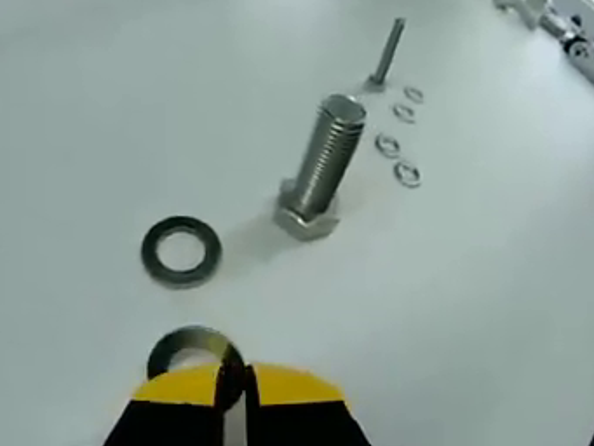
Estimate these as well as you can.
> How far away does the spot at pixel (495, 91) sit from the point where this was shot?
342 millimeters.
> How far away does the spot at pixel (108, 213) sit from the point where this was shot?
161 millimeters.
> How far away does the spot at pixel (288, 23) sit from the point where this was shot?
312 millimeters.
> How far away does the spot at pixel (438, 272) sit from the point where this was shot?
188 millimeters.
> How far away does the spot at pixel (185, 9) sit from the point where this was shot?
296 millimeters.
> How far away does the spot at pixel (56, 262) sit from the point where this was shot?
140 millimeters.
